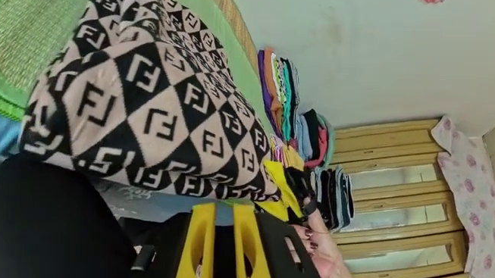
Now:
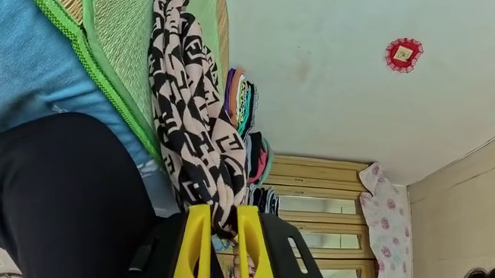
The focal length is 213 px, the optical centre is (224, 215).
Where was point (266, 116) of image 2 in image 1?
[315, 89]
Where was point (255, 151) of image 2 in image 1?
[313, 130]
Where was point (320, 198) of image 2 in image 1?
[396, 168]
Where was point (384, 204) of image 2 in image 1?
[464, 162]
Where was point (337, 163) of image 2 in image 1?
[405, 125]
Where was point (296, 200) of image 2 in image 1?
[371, 175]
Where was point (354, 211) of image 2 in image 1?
[435, 177]
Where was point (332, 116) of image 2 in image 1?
[384, 72]
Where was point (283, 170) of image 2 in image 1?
[349, 144]
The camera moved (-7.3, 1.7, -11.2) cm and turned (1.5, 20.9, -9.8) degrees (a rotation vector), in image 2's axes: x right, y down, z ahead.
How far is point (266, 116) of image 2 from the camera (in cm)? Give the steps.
Match in image 1: (315, 89)
Lens distortion: too large to triangulate
Estimated depth ≈ 194.1 cm
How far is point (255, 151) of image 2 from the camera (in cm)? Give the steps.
Match in image 1: (313, 130)
Lens distortion: too large to triangulate
Estimated depth ≈ 207.7 cm
